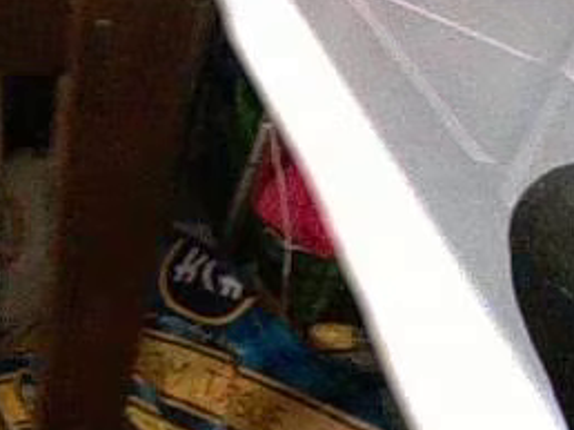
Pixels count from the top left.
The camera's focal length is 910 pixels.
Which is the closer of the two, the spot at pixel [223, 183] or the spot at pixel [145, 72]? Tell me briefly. The spot at pixel [145, 72], it seems.
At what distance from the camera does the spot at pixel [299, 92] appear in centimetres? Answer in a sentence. I'd estimate 32.7 cm.
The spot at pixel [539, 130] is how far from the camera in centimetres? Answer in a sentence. The depth is 29.9 cm.
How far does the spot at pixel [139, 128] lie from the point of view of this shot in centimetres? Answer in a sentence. It's about 45.6 cm away.
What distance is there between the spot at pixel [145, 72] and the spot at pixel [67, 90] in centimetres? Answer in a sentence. That's roughly 4.1 cm.
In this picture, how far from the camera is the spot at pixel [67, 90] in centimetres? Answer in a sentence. The depth is 43.9 cm.
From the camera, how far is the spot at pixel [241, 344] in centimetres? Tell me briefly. 84.2 cm.
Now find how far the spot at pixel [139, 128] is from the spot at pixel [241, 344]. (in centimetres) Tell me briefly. Roughly 42.1 cm.
